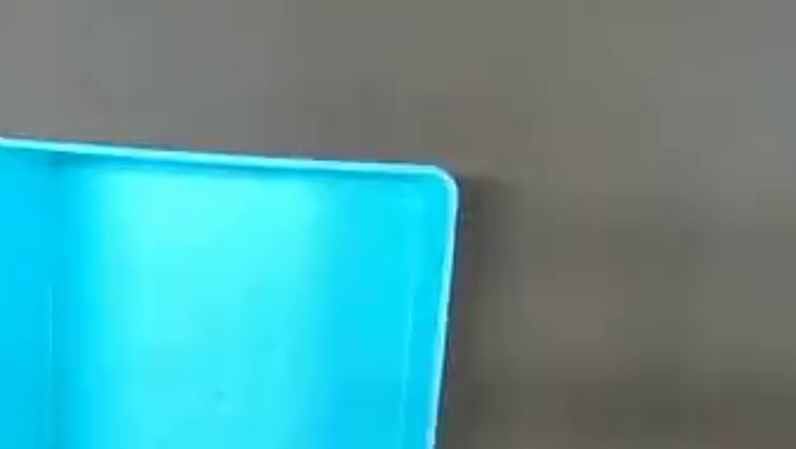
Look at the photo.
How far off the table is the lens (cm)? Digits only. 54.8
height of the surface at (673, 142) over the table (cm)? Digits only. 0.0
